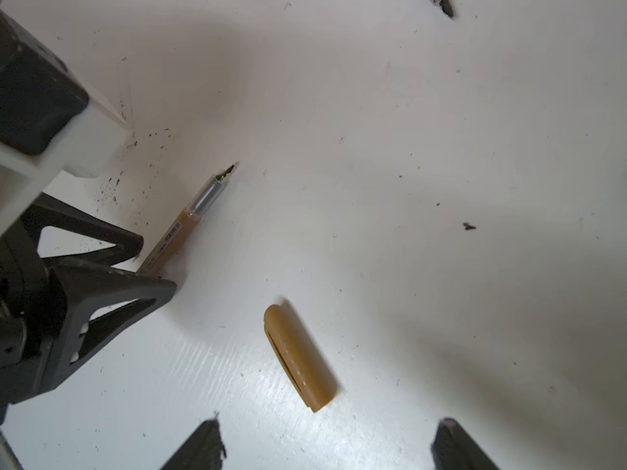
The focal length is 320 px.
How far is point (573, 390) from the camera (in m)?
0.14
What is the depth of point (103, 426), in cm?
23.2
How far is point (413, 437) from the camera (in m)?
0.15
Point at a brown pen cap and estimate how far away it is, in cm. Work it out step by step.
Location: (308, 372)
Opposite edges: (268, 308), (327, 403)
Span in pixels = sqrt((327 - 268)^2 + (403 - 308)^2) = 112 px
Physical span ≈ 5.7 cm
Distance = focal length * physical span / span in pixels = 320 * 5.7 / 112 = 16.3 cm
